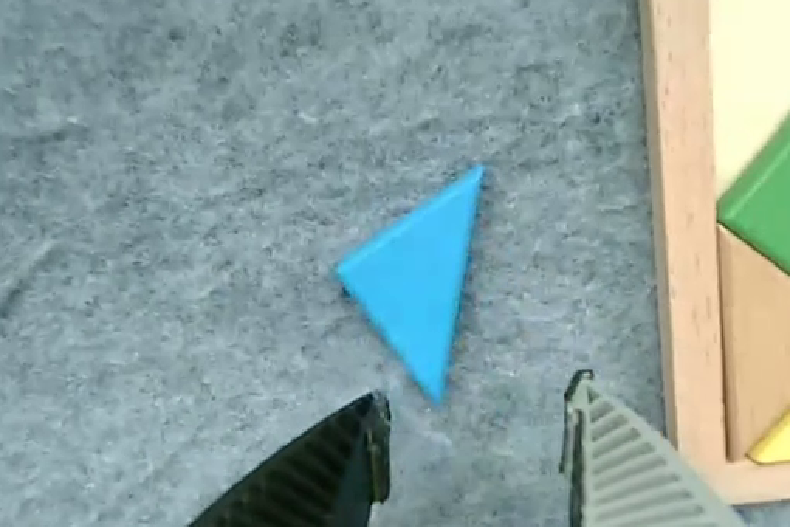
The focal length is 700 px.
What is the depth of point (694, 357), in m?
0.133
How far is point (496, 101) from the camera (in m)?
0.131
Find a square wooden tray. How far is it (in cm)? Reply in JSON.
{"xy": [739, 8], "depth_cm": 12.2}
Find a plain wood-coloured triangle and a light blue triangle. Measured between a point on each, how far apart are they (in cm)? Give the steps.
Plain wood-coloured triangle: pixel (784, 337), depth ≈ 13.1 cm
Light blue triangle: pixel (405, 276), depth ≈ 13.2 cm
Difference in the image plane ≈ 7.1 cm
Depth difference = 13.2 - 13.1 = 0.1 cm
Total distance = √(difference in the image plane² + depth difference²) = √(7.1² + 0.1²) = 7.1 cm
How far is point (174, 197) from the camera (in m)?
0.140
